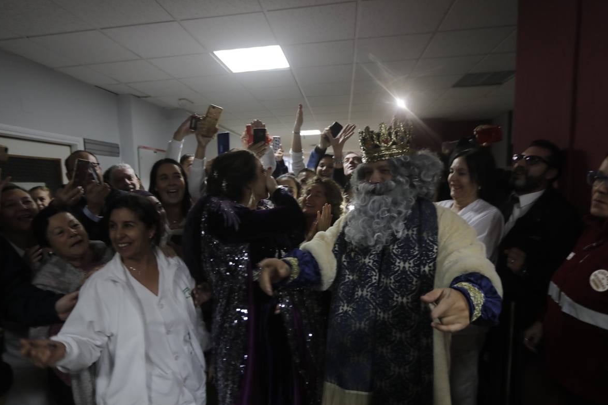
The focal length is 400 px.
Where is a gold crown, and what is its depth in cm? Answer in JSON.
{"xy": [385, 142], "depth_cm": 139.7}
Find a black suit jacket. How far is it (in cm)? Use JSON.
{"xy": [541, 252], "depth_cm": 161.7}
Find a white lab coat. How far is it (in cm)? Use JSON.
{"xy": [125, 343], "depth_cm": 136.0}
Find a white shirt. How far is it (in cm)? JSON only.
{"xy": [167, 353], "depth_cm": 143.1}
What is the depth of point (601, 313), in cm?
126.0
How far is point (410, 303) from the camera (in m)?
1.262
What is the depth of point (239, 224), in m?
1.491
